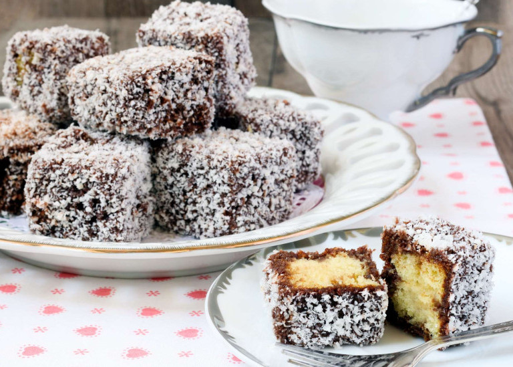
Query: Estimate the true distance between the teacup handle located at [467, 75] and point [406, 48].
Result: About 0.034 meters
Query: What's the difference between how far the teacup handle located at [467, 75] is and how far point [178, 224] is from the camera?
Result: About 0.079 meters
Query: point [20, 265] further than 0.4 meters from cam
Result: No
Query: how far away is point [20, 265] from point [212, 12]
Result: About 0.110 meters
